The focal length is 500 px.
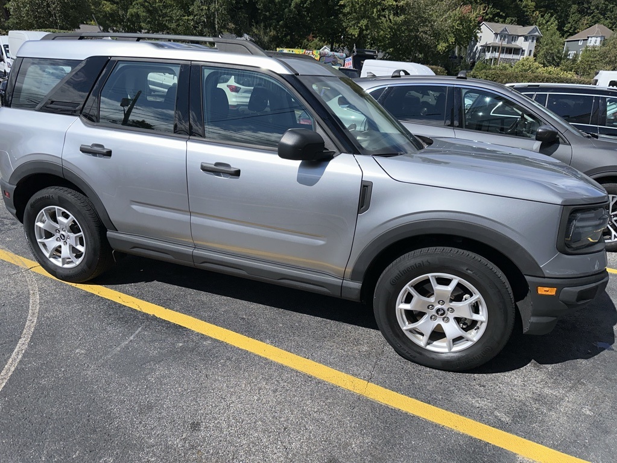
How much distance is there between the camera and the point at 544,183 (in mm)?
2837

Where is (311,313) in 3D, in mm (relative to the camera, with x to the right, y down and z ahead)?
(23, 620, 3746)

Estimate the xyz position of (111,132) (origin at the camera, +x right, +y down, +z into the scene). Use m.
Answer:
(-1.42, -0.72, 3.59)

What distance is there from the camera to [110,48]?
3680mm

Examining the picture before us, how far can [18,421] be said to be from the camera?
8.33 feet

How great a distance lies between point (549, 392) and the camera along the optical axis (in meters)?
2.93

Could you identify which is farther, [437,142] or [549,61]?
[549,61]

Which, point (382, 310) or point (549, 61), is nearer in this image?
point (382, 310)

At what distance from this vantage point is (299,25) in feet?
151

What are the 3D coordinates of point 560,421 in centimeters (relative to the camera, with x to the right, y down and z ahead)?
(137, 103, 269)

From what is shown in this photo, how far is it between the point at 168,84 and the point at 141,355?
1.83 m

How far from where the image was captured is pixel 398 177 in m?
2.93

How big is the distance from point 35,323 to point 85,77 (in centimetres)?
183

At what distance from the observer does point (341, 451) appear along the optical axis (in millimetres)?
2413

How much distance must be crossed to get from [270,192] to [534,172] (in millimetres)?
1625

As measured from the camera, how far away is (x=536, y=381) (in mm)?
3033

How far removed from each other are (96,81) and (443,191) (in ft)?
8.70

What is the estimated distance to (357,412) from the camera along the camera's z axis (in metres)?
2.69

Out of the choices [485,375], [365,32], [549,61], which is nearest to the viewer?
[485,375]

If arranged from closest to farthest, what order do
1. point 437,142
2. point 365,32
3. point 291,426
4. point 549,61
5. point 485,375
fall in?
point 291,426
point 485,375
point 437,142
point 365,32
point 549,61

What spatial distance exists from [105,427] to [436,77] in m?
5.18

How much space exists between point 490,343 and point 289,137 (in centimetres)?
169

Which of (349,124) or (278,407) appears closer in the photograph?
(278,407)
